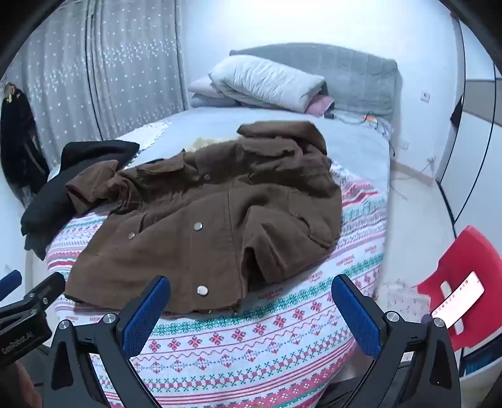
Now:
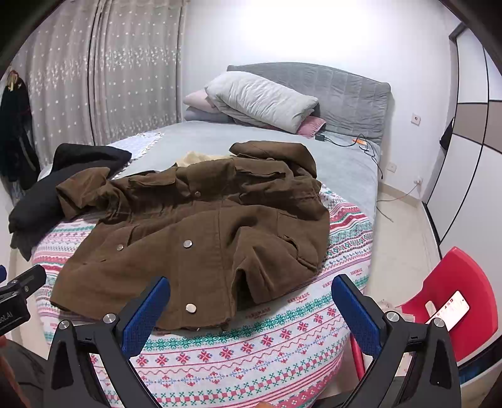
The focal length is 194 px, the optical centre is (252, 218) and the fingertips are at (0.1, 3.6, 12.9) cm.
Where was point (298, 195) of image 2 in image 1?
[309, 172]
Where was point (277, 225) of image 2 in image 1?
[289, 203]
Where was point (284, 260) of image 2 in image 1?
[295, 238]
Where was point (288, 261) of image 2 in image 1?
[300, 238]
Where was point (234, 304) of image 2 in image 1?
[245, 285]
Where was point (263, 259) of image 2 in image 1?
[274, 237]
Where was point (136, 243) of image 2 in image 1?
[147, 230]
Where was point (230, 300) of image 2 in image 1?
[241, 281]
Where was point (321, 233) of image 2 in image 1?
[334, 211]
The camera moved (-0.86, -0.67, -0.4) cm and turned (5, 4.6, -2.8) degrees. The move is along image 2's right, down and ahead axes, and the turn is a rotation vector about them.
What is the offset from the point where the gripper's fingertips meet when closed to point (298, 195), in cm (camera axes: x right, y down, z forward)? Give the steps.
In image 1: (309, 172)
Lens distortion: small
Without the rotation = (309, 172) rotated by (-5, -4.6, 2.8) degrees = (293, 193)
Parallax in x = 293 - 298 = -5 px, too small to triangulate
Depth by eye ≈ 36.3 cm
Right of the camera ≈ 8.9 cm
Down from the camera ≈ -4.4 cm
Offset = (right, down, depth) - fingertips = (8.9, -4.4, 36.3) - (0.1, 3.6, 12.9) = (8.8, -8.0, 23.4) cm
Would the fingertips close on that exact spot? no
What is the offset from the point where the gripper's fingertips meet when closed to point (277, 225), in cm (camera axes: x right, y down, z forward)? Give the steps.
In image 1: (289, 203)
Lens distortion: small
Without the rotation = (289, 203) rotated by (-5, -4.6, 2.8) degrees = (273, 221)
Parallax in x = 273 - 277 = -4 px, too small to triangulate
Depth by eye ≈ 35.3 cm
Right of the camera = (x - centre x) * depth / focal length = (277 - 252) * 35.3 / 194 = 4.5 cm
Down from the camera = (y - centre y) * depth / focal length = (225 - 218) * 35.3 / 194 = 1.3 cm
Offset = (right, down, depth) - fingertips = (4.5, 1.3, 35.3) - (0.1, 3.6, 12.9) = (4.4, -2.3, 22.4) cm
Would the fingertips close on that exact spot? no
